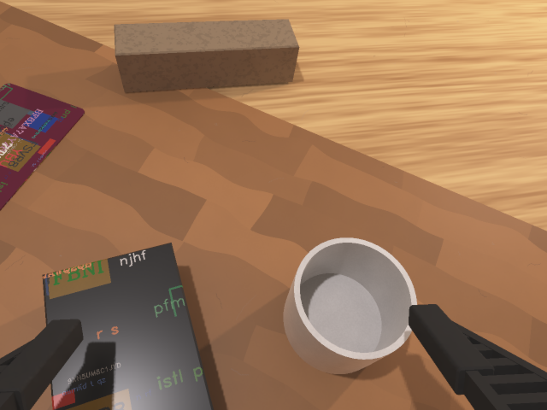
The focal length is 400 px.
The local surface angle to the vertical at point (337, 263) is 1°.
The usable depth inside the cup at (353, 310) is 0.033 metres.
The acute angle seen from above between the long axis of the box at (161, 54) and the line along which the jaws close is 10°.
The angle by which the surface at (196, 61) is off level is 90°.
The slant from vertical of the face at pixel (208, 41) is 90°.
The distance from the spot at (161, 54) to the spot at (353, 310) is 0.178 metres.
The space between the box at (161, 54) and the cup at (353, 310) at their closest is 0.137 metres.
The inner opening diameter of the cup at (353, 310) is 0.046 metres.
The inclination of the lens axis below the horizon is 58°.
